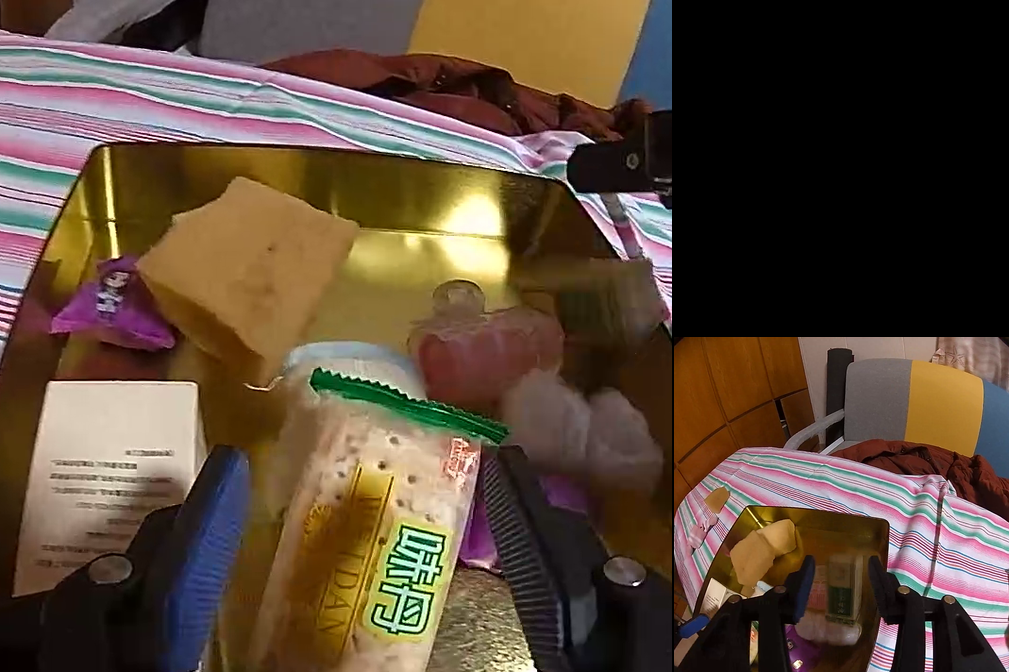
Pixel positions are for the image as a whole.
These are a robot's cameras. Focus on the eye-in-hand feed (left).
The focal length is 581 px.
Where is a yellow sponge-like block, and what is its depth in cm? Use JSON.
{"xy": [245, 286], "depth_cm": 20.1}
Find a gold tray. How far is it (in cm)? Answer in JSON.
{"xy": [283, 164], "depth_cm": 30.4}
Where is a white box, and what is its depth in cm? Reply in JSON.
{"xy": [115, 475], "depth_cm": 13.8}
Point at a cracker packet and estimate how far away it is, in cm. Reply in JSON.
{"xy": [368, 569], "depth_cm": 13.9}
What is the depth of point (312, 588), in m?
0.138
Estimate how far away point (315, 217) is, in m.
0.232
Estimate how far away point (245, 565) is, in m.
0.182
